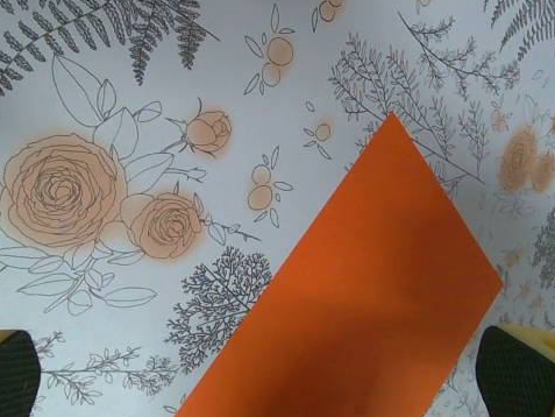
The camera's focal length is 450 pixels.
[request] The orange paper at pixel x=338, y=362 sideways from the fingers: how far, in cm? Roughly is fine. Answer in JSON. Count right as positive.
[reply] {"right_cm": 5}
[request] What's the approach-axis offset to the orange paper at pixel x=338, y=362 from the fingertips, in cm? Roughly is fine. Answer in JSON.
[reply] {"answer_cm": 11}
